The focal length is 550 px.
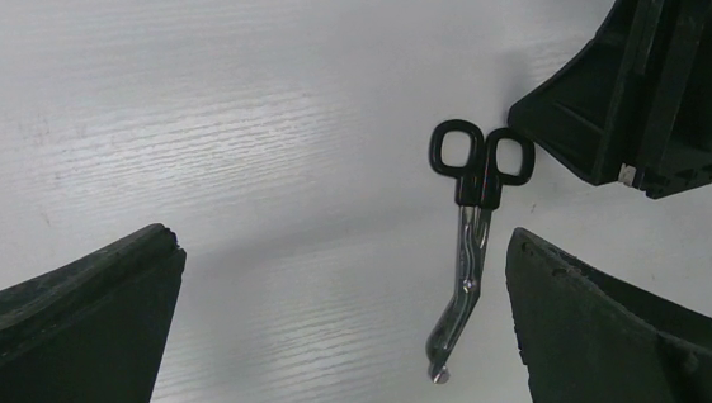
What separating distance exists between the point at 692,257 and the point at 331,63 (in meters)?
0.253

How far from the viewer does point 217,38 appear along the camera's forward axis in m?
0.284

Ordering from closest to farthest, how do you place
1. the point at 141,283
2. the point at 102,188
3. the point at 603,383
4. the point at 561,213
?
the point at 603,383, the point at 141,283, the point at 102,188, the point at 561,213

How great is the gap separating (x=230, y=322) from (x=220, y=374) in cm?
2.6

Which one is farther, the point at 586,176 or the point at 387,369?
the point at 387,369

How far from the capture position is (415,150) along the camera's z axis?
0.306 metres

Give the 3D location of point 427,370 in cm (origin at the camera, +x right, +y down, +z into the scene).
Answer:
(3.9, 9.3, 30.6)

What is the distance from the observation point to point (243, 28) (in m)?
0.287

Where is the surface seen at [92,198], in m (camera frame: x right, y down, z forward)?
(-0.131, -0.002, 0.272)

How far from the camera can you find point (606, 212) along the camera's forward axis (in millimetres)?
330

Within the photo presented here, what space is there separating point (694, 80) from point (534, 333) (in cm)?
14.1

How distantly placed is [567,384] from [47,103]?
0.870 feet

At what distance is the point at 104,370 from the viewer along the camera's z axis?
0.353ft

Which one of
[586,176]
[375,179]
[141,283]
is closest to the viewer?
[141,283]

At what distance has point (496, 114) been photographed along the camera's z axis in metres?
0.316

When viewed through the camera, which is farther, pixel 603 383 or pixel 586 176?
pixel 586 176

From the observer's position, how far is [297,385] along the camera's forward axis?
11.49 inches

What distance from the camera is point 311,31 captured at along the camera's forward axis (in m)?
0.294

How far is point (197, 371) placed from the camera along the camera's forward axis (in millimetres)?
282

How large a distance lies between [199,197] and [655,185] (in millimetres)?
212

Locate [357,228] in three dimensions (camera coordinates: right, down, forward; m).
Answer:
(0.001, 0.014, 0.299)

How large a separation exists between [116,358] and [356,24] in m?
0.232
